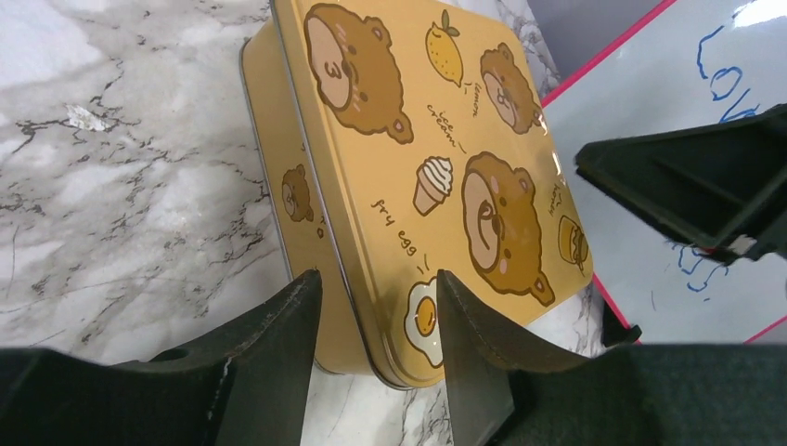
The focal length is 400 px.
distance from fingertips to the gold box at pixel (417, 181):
5.1 cm.
